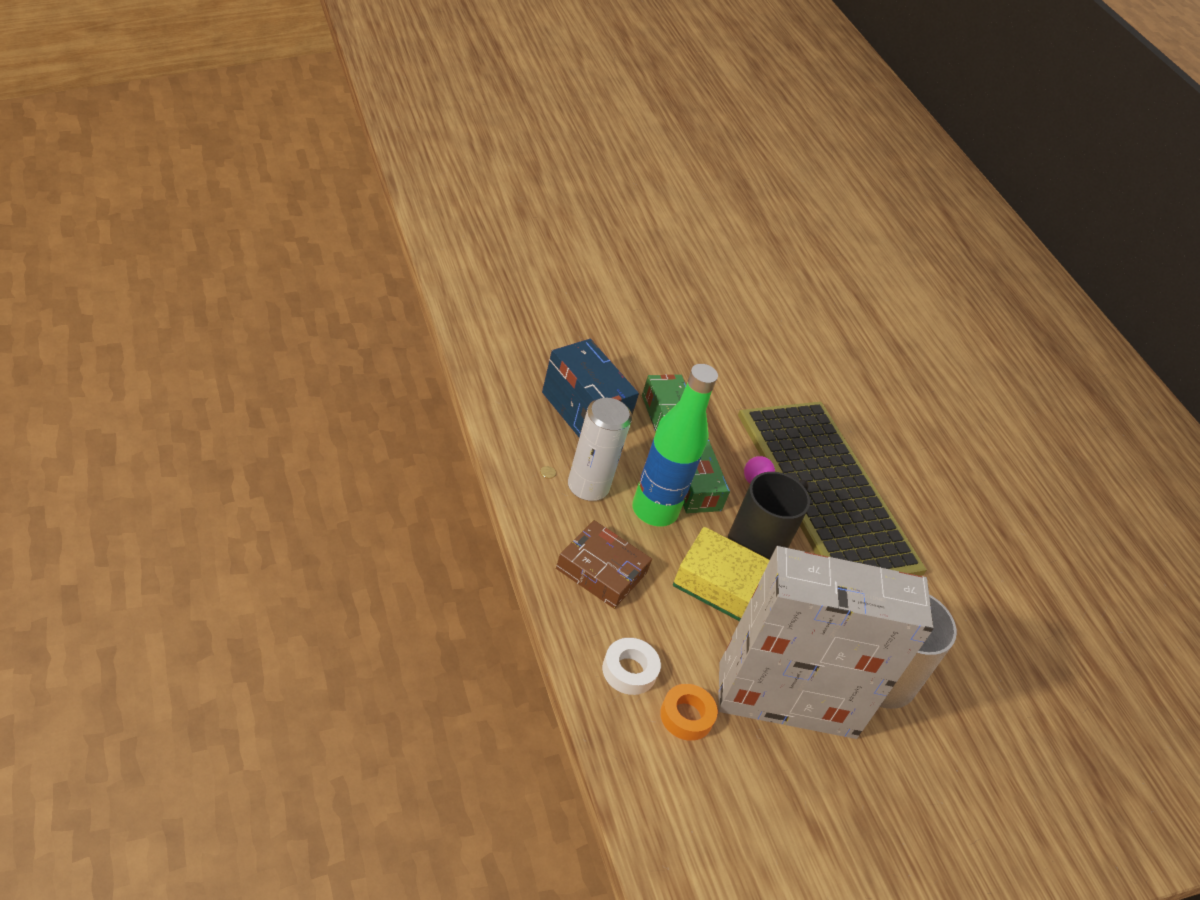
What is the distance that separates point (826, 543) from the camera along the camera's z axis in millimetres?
1468

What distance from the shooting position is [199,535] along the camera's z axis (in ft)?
7.701

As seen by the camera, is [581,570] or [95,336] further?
[95,336]

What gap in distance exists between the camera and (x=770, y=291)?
6.027 ft

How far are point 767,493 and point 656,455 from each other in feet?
0.528

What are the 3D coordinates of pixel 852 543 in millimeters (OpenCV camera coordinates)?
(315, 117, 1478)

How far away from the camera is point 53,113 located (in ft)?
10.477

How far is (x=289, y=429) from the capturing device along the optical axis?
2.588m

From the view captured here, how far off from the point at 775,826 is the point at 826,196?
1.211m

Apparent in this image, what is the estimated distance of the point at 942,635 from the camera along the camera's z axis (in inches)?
51.77

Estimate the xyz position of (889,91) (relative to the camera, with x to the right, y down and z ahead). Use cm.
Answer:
(58.5, -72.4, 239.1)

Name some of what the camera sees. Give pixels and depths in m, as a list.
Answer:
- box (583,382): 1.489 m

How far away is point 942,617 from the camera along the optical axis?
1313mm

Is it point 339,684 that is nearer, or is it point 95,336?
point 339,684

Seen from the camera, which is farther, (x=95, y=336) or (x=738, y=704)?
(x=95, y=336)

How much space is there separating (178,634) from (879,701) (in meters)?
1.430

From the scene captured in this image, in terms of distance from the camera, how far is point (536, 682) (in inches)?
89.47

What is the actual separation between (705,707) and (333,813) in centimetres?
99.9
